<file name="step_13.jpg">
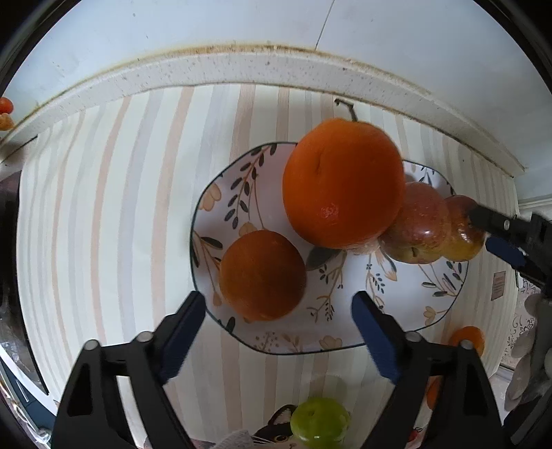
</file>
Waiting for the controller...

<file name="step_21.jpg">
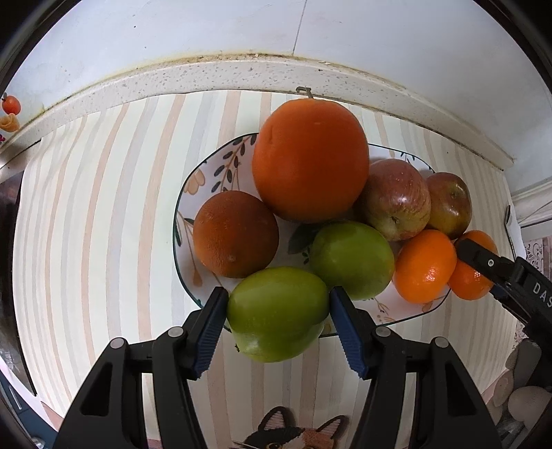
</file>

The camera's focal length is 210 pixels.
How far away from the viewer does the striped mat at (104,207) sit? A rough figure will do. The depth is 159 millimetres.
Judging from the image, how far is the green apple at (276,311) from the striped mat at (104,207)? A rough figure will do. ~196 millimetres
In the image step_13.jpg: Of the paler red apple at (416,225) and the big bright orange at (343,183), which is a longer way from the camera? The paler red apple, it's more distant.
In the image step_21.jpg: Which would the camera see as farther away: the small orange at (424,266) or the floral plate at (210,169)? It would be the floral plate.
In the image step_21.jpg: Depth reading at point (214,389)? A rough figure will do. Point (214,389) sits about 144 millimetres away.
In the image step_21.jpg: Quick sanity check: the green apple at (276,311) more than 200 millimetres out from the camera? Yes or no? No
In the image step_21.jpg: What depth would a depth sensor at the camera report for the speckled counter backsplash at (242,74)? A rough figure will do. Its depth is about 177 millimetres.
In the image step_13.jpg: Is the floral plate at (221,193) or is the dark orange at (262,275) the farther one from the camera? It's the floral plate.
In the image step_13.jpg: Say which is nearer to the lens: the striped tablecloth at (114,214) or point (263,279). Point (263,279) is nearer the lens.
